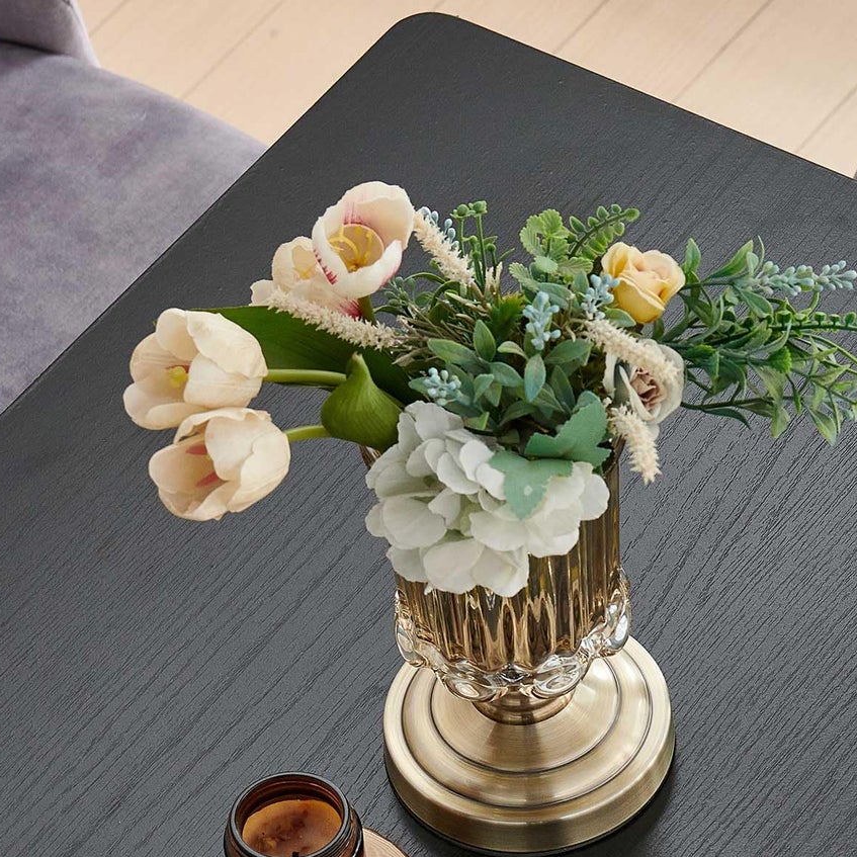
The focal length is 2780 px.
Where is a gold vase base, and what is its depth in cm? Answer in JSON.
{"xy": [531, 758], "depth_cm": 129.0}
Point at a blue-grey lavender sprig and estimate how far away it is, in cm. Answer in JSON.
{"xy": [803, 278], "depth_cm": 112.7}
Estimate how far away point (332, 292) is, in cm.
111.5
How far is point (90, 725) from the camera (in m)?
1.34
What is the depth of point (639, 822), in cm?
131.1
